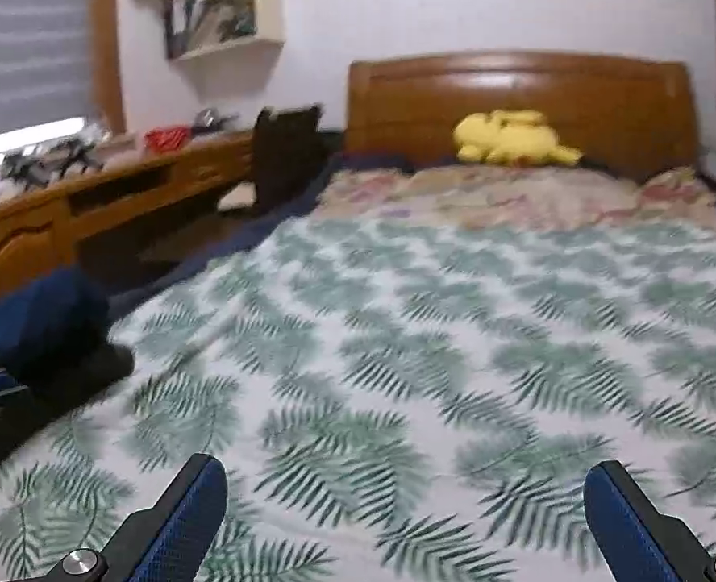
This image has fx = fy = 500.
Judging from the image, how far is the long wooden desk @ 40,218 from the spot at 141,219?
0.50 meters
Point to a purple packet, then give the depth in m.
not visible
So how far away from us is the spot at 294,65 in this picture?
2.21 meters
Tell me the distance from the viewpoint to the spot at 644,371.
0.52 meters
